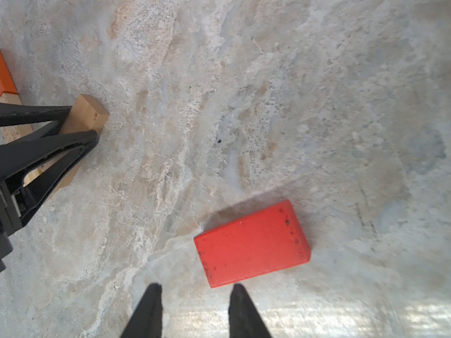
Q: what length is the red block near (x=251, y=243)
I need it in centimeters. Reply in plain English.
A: The true length of the red block near (x=251, y=243), not its pixel size, is 6.3 cm.
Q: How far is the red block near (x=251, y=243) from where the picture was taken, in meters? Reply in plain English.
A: Looking through the camera, the red block near (x=251, y=243) is about 0.152 m away.
